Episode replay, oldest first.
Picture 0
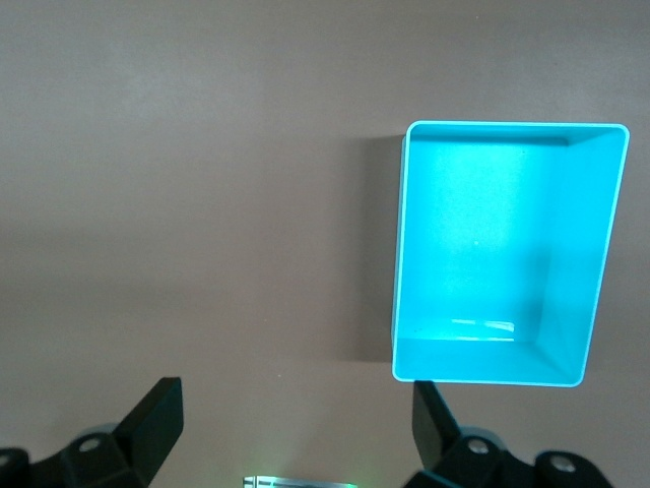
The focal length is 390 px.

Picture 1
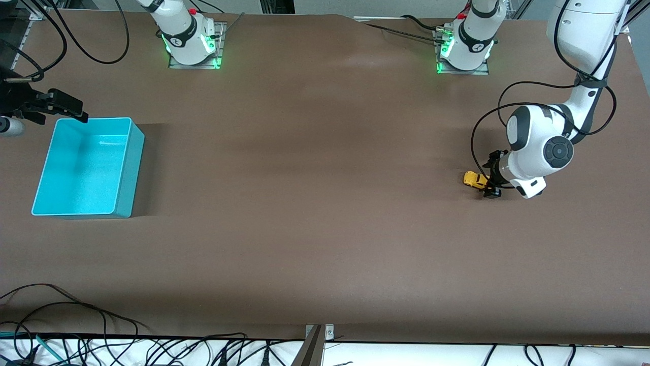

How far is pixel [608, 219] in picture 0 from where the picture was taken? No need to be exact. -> 44 cm
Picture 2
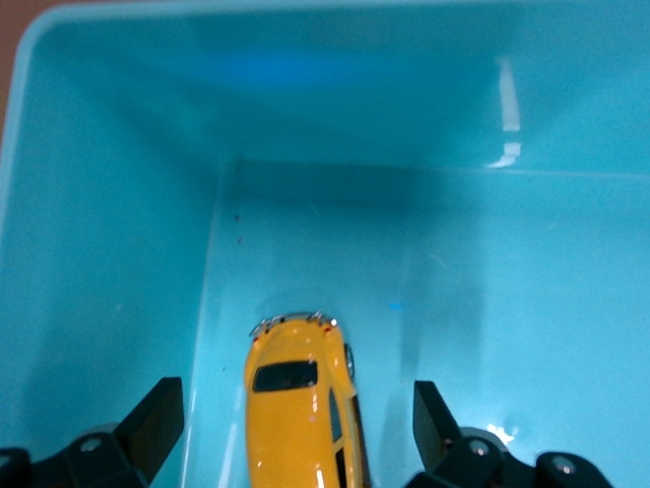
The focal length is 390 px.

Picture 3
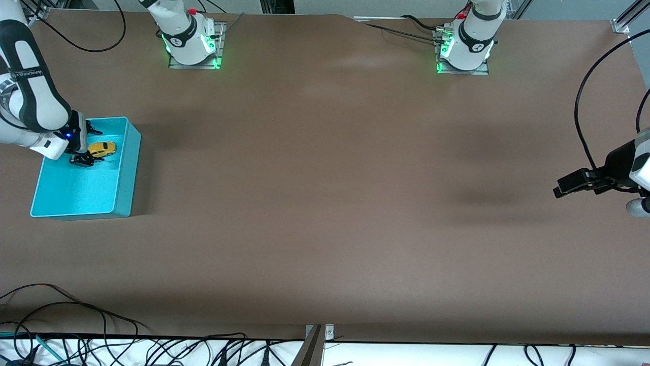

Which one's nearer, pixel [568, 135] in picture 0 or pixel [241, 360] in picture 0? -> pixel [568, 135] in picture 0
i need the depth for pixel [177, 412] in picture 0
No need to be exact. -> 14 cm
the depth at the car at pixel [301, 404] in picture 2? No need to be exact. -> 14 cm
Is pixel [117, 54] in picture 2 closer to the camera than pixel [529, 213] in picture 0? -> yes
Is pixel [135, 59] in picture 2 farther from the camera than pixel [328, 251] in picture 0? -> no
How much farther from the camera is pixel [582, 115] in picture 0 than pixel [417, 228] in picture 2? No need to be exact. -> 33 cm
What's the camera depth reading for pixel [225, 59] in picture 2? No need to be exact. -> 13 cm
